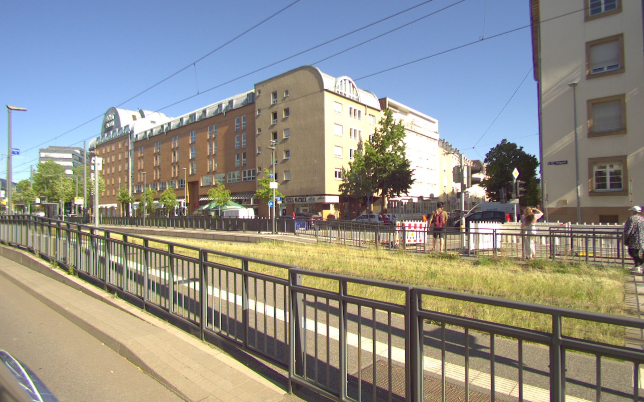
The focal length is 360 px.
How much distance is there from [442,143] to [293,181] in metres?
43.6

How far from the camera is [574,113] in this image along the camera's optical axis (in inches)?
805

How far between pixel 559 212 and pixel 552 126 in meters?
4.90

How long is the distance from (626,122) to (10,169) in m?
27.6

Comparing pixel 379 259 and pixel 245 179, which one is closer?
pixel 379 259

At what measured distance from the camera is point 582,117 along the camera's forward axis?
66.3 ft

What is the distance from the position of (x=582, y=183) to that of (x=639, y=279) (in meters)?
14.7

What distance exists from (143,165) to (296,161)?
158ft

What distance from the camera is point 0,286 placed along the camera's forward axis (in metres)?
7.06

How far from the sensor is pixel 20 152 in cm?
1214

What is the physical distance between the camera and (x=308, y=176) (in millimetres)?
44460

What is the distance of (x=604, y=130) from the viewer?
65.0 feet

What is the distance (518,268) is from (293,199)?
124ft

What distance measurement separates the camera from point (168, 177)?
69.4 metres

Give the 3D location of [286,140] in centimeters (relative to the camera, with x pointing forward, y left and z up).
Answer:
(4698, 474, 780)

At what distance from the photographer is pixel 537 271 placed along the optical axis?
8.62 meters

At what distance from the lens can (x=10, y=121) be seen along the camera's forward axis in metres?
12.0

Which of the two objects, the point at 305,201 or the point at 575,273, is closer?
the point at 575,273

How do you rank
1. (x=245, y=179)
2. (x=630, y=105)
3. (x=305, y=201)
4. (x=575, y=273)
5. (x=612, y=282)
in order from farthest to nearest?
(x=245, y=179) > (x=305, y=201) > (x=630, y=105) > (x=575, y=273) > (x=612, y=282)

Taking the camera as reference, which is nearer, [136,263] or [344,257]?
[136,263]

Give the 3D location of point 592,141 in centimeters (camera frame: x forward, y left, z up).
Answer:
(1992, -1472, 314)

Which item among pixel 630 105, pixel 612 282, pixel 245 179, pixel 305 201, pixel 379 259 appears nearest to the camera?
pixel 612 282

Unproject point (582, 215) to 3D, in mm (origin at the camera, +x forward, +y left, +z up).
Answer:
(20152, -14357, -802)
